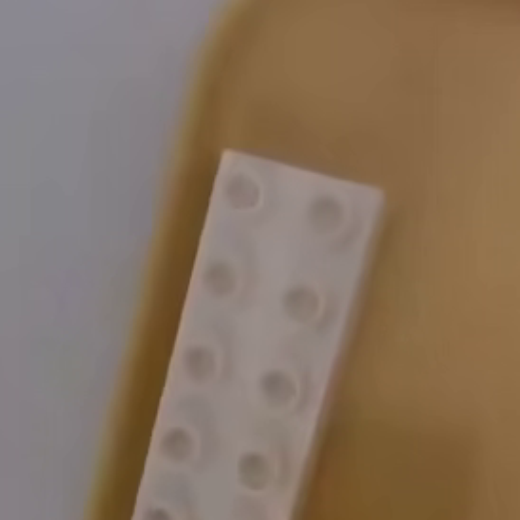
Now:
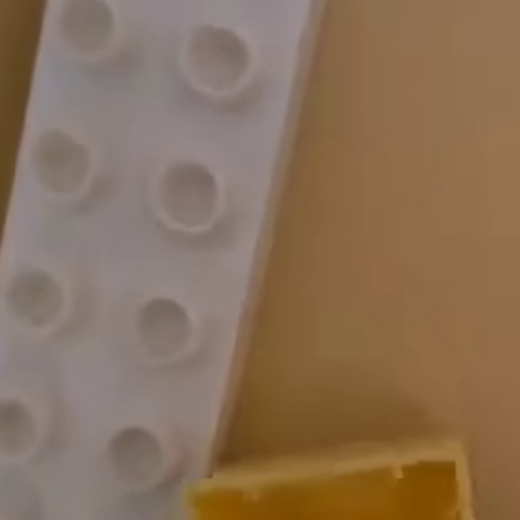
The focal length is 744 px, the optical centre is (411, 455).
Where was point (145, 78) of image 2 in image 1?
[254, 310]
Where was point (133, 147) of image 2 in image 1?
[244, 353]
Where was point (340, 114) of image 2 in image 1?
[383, 323]
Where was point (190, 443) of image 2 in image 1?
out of view
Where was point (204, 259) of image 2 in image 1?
[285, 427]
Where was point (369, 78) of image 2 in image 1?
[404, 300]
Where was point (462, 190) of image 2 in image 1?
[465, 379]
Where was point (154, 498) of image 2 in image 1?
out of view
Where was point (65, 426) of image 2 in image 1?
out of view
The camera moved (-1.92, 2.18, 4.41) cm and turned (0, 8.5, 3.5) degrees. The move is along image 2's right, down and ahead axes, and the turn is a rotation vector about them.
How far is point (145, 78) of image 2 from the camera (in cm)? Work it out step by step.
Same point in image 1: (254, 310)
Lens distortion: small
Without the rotation = (254, 310) rotated by (0, -8.5, -3.5) degrees = (125, 317)
Shift in y = 317 - 78 = 239 px
Pixels from centre = 317 - 455 = -138 px
Depth = (focal length * move down - pixels from centre * move ahead) / shift = (744 * 2.18 - (-138) * 4.41) / 239 = (1621.92 - (-608.58)) / 239 = 2230.5 / 239 = 9.3 cm
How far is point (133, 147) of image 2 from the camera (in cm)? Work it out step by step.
Same point in image 1: (244, 353)
Lens distortion: small
Without the rotation = (244, 353) rotated by (0, -8.5, -3.5) degrees = (117, 363)
Shift in y = 363 - 147 = 216 px
Pixels from centre = 363 - 455 = -92 px
Depth = (focal length * move down - pixels from centre * move ahead) / shift = (744 * 2.18 - (-92) * 4.41) / 216 = (1621.92 - (-405.72)) / 216 = 2027.64 / 216 = 9.4 cm
